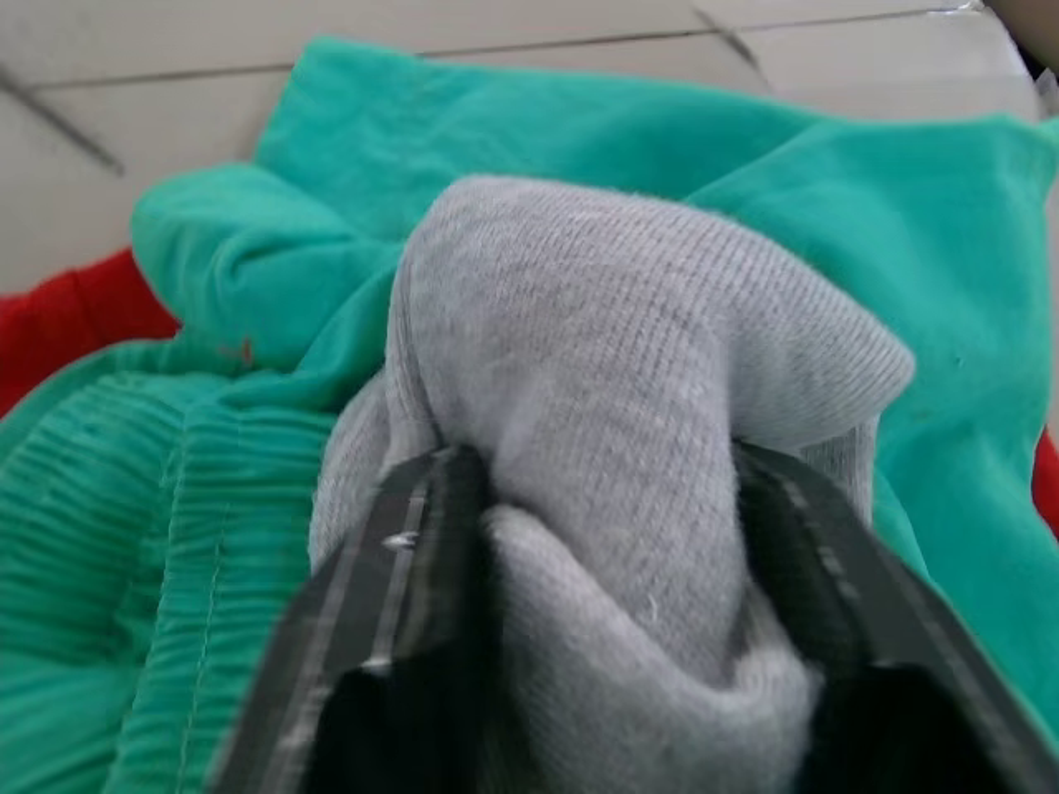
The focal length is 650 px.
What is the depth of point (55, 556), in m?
0.095
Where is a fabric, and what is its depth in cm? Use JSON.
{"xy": [593, 338], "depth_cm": 7.4}
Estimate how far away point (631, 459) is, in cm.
6.6
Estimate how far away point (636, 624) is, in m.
0.061
